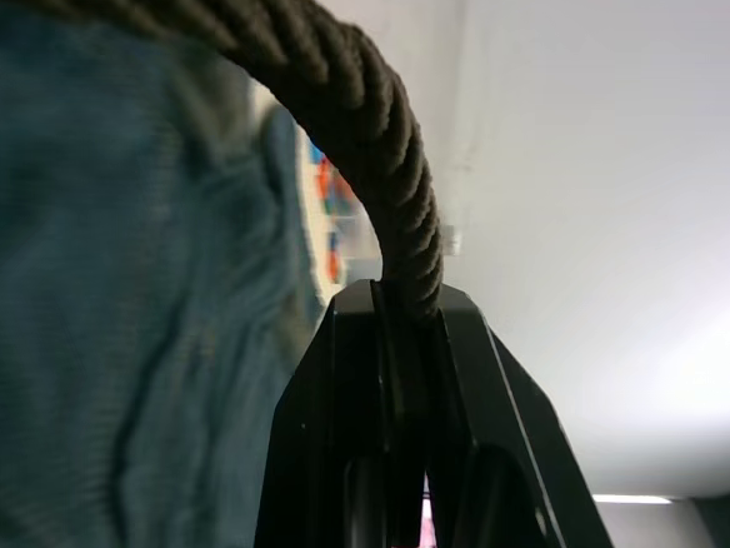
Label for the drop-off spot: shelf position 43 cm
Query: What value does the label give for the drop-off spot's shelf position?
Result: 43 cm
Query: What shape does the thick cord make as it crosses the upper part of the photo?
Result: It bends in a curved arc.
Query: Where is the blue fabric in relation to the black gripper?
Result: To the left of the gripper
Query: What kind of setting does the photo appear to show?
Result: It appears to be an indoor space with pale walls and bright lighting.
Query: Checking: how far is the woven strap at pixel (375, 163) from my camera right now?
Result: Approx. 67 mm.
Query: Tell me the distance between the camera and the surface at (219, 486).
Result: Approx. 294 mm.
